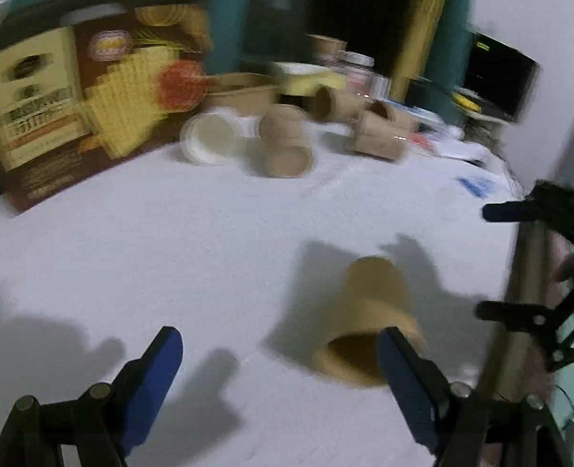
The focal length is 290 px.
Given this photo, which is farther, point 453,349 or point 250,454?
point 453,349

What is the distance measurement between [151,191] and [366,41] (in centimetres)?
110.1

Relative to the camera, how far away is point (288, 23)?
1.089 metres

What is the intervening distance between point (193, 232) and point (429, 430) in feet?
0.880

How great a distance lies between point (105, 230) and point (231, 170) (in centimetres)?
17.7

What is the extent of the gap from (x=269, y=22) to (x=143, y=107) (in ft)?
3.691

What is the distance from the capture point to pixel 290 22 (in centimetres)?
108.4

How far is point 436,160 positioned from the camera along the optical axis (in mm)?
482

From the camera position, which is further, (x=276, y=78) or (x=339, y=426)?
(x=276, y=78)

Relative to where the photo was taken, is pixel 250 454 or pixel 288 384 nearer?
pixel 250 454

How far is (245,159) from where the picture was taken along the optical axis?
399 mm

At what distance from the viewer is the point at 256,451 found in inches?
5.90

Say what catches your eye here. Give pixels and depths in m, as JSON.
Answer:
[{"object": "white table", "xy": [187, 270], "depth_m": 0.251}, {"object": "brown paper cup", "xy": [370, 322], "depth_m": 0.161}, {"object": "wafer box", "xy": [93, 104], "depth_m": 0.289}, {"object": "white cup", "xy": [211, 137], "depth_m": 0.370}]

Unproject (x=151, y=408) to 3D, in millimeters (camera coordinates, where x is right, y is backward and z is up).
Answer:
(-43, -73, -55)

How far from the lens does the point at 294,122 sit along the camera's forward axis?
365 mm

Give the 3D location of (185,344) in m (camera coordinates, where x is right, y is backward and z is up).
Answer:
(-0.077, -0.200, -0.084)

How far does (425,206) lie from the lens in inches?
14.57

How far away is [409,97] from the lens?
0.593 metres
